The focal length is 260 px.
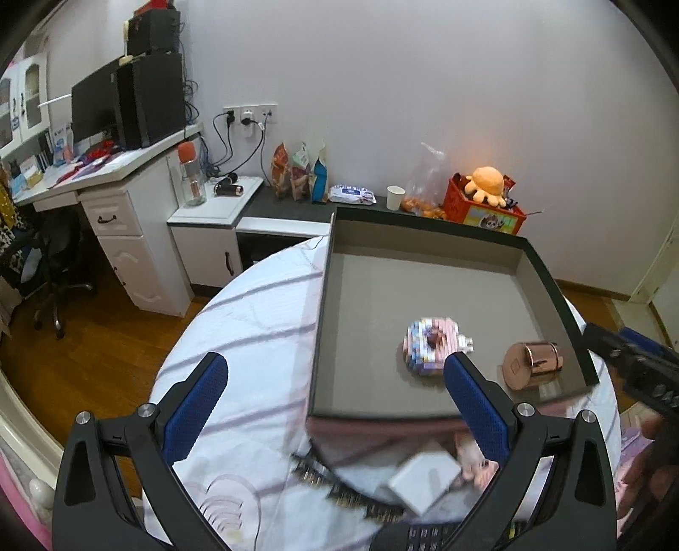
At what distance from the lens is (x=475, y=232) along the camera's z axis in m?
0.302

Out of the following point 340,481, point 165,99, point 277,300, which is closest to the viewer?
point 340,481

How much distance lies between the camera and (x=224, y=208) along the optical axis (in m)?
0.906

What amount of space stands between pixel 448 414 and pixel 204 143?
1291mm

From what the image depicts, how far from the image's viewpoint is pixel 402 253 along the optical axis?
322mm

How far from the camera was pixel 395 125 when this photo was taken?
2.964ft

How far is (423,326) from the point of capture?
0.220 metres

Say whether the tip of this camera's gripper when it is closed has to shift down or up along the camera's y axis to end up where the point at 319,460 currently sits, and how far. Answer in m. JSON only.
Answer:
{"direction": "down", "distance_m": 0.094}

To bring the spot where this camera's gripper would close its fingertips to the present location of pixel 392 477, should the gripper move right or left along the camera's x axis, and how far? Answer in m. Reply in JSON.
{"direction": "right", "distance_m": 0.041}

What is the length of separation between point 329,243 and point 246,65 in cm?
103.3

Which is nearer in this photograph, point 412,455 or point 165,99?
point 412,455

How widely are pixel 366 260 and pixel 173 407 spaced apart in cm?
27.6

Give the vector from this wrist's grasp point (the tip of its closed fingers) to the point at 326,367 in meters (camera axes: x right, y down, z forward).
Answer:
(-0.006, 0.041, 0.083)

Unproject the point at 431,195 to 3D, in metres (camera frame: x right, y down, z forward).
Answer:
(0.413, -0.353, 1.011)

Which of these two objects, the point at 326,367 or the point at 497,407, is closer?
the point at 497,407

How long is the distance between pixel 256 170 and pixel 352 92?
1.799ft

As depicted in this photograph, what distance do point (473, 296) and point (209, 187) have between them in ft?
3.662

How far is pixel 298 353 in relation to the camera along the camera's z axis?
0.731ft

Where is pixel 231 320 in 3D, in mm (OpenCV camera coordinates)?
(-100, 41, 241)

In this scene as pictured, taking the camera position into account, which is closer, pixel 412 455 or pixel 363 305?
pixel 412 455

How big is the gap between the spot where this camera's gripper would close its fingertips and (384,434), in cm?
8.7

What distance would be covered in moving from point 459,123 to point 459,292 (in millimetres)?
938

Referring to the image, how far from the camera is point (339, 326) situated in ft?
0.804

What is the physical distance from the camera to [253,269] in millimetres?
300

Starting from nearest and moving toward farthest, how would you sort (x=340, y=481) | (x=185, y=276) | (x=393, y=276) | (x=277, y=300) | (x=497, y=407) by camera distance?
(x=497, y=407)
(x=340, y=481)
(x=277, y=300)
(x=393, y=276)
(x=185, y=276)

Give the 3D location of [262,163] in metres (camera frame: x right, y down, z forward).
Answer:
(-0.316, -0.518, 1.065)

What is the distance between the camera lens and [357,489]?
0.457ft
